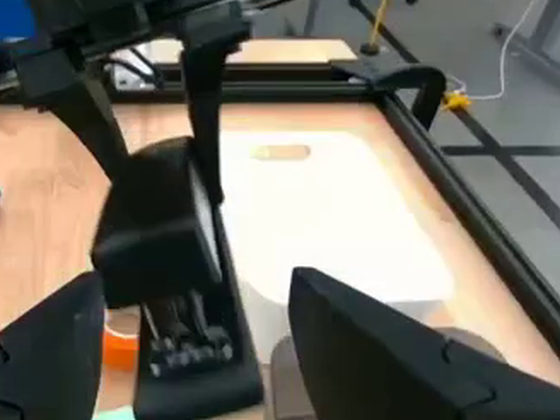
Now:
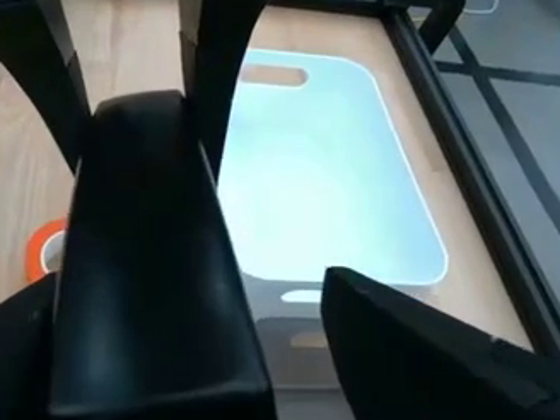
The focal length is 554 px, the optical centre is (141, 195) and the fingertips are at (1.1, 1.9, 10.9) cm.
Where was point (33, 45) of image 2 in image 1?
[84, 108]
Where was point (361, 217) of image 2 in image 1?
[369, 256]
